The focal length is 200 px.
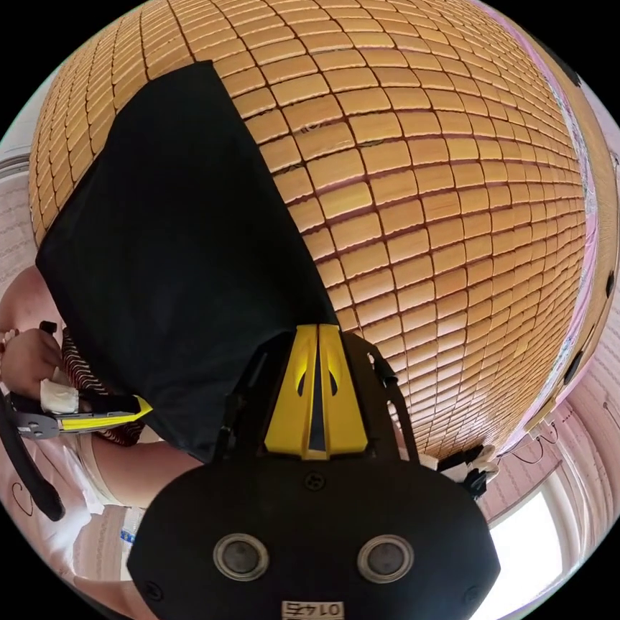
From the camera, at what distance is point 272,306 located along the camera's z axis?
6.10 inches

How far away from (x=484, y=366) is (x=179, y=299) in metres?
0.38

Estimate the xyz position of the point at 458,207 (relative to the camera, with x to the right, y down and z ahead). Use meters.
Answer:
(0.129, -0.092, 0.136)

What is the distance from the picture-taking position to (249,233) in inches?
5.16

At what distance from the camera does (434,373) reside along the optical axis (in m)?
0.21

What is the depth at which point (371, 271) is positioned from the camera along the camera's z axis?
15.8 cm

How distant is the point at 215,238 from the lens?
12.9 centimetres

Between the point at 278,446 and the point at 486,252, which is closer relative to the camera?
the point at 278,446

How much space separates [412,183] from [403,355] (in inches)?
6.48

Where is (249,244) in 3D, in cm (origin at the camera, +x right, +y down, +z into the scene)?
(-4.2, -4.6, 13.4)

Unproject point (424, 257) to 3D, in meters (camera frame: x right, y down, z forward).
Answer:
(0.099, -0.047, 0.155)

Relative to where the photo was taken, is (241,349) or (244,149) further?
(241,349)

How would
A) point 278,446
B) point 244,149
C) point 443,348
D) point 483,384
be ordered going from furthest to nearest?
1. point 483,384
2. point 443,348
3. point 244,149
4. point 278,446

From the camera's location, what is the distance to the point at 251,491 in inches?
1.47

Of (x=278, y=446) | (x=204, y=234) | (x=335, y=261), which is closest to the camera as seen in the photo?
(x=278, y=446)

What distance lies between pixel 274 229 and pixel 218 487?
13.9cm

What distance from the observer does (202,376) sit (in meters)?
0.18

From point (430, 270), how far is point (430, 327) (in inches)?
2.45

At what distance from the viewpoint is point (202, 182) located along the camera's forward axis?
0.11m

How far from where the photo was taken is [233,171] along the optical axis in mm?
111

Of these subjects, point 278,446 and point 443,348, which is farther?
point 443,348

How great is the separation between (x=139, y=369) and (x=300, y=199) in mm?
236

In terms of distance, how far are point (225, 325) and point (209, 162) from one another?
12.3 cm
